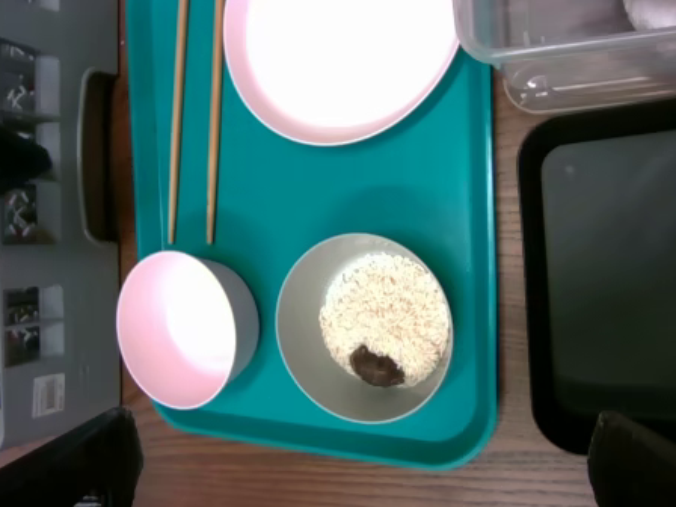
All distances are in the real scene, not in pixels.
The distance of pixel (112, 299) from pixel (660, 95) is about 45.5 centimetres.
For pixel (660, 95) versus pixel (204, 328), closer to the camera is pixel (660, 95).
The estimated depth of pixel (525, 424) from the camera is 30.8 centimetres.
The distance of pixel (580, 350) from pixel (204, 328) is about 28.4 centimetres.
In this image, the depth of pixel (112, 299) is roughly 46.5 centimetres.
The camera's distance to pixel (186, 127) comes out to 41.9 centimetres.
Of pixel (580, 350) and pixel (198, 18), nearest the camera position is pixel (580, 350).
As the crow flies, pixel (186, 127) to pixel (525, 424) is 34.8 centimetres.
